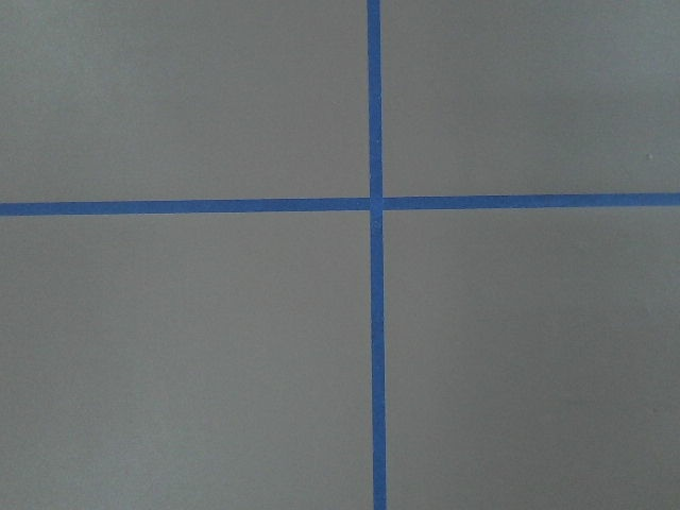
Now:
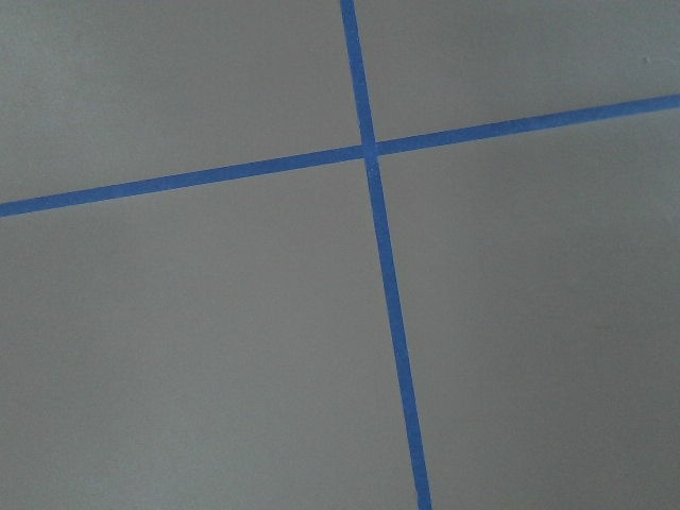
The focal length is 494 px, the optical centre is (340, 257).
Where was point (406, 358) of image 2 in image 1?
[382, 404]
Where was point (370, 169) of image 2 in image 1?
[374, 221]
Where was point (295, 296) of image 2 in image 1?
[287, 331]
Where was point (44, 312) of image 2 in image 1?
[48, 311]
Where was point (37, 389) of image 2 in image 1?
[32, 382]
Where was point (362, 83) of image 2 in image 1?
[378, 140]
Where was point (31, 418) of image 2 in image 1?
[22, 408]
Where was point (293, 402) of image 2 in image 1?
[270, 429]
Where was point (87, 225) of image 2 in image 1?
[101, 235]
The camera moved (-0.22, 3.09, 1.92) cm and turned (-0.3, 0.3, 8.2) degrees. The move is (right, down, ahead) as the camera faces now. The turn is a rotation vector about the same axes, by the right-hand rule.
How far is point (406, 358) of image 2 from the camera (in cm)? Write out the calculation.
Match in image 1: (382, 404)
Lens distortion: small
Corrected for the turn = (382, 404) rotated by (0.3, -0.3, -8.2) degrees = (400, 394)
Disparity in y = 394 − 358 = 36 px
Pixels from centre = 394 − 257 = 137 px
Depth = (focal length × move down − pixels from centre × move ahead) / disparity = (494 × 3.09 − 137 × 1.92) / 36 = (1526.46 − 263.04) / 36 = 1263.42 / 36 = 35.1 cm
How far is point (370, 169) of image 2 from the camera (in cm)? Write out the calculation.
Match in image 1: (374, 221)
Lens distortion: small
Corrected for the turn = (374, 221) rotated by (0.3, -0.3, -8.2) degrees = (366, 214)
Disparity in y = 214 − 169 = 45 px
Pixels from centre = 214 − 257 = -43 px
Depth = (focal length × move down − pixels from centre × move ahead) / disparity = (494 × 3.09 − (-43) × 1.92) / 45 = (1526.46 − (-82.56)) / 45 = 1609.02 / 45 = 35.8 cm
